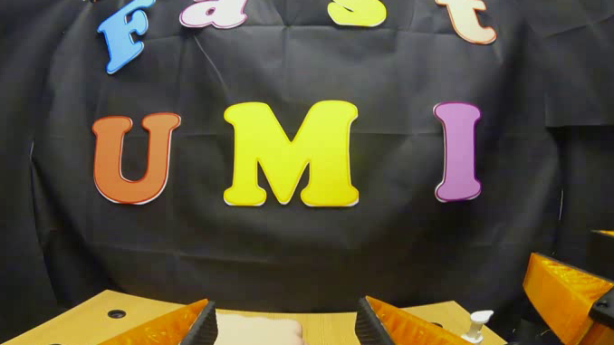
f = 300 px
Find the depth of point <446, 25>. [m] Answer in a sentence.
The estimated depth of point <446, 25> from the camera is 0.745 m.
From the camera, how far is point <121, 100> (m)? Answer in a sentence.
The camera's distance to point <121, 100> comes out to 0.704 m.
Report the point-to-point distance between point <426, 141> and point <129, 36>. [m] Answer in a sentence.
The real-world distance between point <426, 141> and point <129, 36> is approximately 0.980 m.
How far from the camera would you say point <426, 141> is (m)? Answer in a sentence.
Point <426, 141> sits 0.702 m from the camera.
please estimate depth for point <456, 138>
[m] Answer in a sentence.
Along the camera's viewing axis, point <456, 138> is 0.701 m out.
